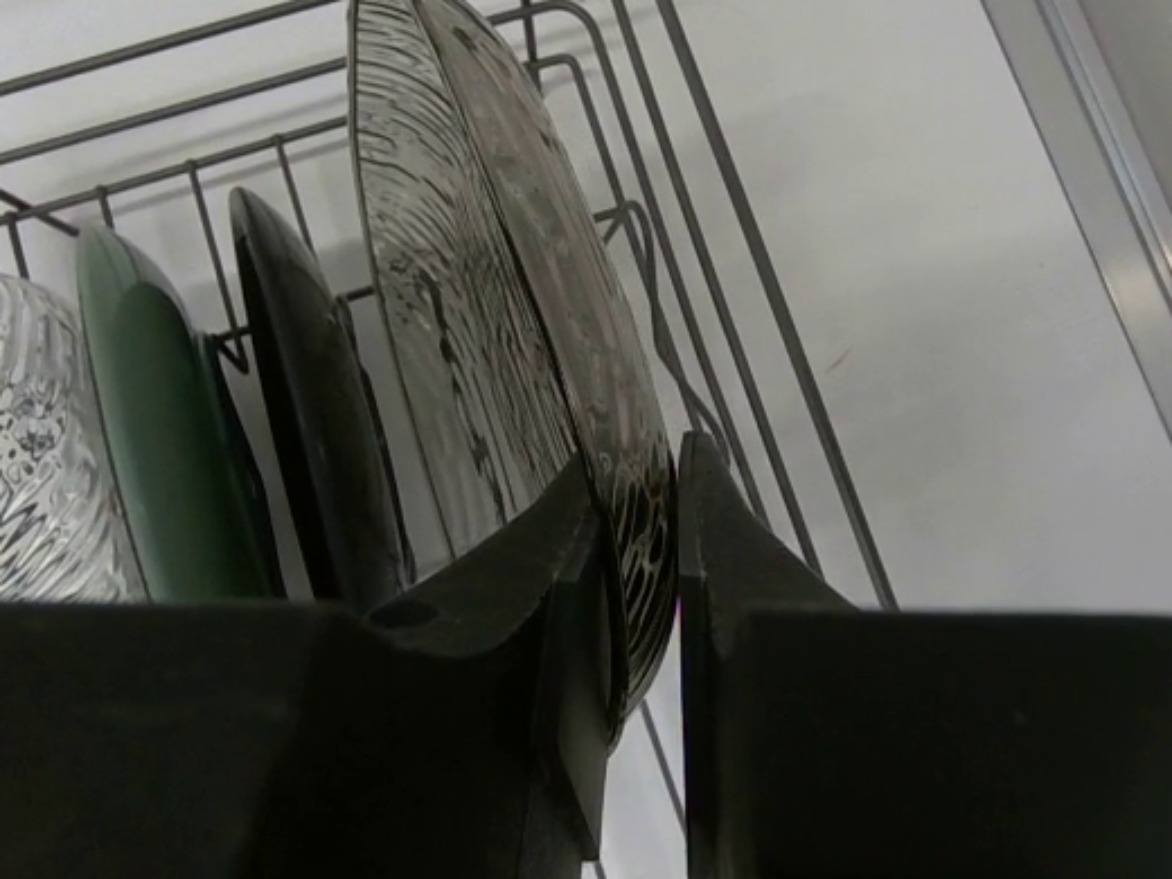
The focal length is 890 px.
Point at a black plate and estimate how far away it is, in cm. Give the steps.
Pixel: (314, 384)
Opposite edges: (268, 408), (366, 383)
Size in the image = sqrt((366 - 268)^2 + (408 - 383)^2) = 101 px
Actual size ≈ 2.1 cm
Distance = focal length * actual size / size in the image = 890 * 2.1 / 101 = 18.5 cm
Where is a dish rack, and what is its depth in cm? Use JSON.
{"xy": [650, 215], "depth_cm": 33.0}
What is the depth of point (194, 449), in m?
0.185
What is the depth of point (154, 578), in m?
0.172
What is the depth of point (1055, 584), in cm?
32.4
